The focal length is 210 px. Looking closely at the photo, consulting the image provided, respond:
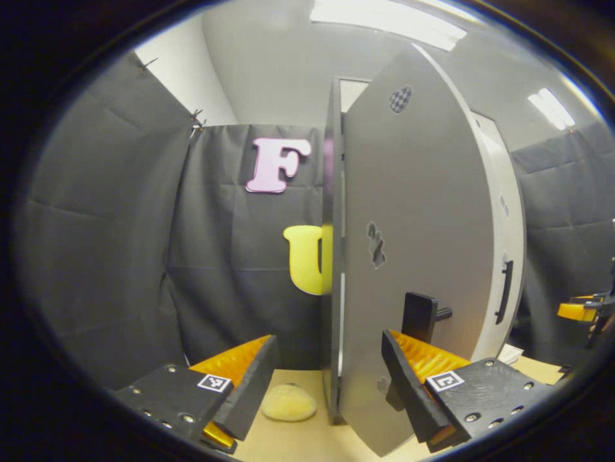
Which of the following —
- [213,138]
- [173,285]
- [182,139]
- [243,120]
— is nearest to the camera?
[173,285]

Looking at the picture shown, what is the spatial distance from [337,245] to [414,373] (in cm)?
26.3

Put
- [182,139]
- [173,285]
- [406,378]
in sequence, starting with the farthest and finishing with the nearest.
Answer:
[182,139] > [173,285] > [406,378]

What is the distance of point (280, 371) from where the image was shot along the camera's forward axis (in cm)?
68.7

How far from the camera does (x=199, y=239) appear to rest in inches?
29.20

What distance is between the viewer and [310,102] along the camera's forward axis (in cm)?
199.7

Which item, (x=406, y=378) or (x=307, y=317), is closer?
(x=406, y=378)

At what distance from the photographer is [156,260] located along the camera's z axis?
60.3 cm

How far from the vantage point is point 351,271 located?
307 mm

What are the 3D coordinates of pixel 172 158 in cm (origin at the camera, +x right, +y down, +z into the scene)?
(-60.7, -36.2, 71.1)

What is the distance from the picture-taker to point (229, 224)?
789mm

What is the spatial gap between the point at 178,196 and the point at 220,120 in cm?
160.5

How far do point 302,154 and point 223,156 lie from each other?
1.251 feet

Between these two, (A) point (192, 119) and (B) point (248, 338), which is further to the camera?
(A) point (192, 119)

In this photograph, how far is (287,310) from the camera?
0.743m

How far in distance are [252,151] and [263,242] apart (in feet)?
1.640

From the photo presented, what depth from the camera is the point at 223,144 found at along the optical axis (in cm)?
87.3

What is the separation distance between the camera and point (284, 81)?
161.7 cm

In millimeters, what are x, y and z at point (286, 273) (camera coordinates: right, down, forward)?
(-83, 185, 781)

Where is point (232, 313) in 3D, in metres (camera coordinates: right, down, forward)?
(-0.301, 0.358, 0.701)

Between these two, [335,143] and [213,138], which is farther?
[213,138]

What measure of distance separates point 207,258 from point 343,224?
2.025ft

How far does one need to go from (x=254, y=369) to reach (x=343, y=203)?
30.4cm
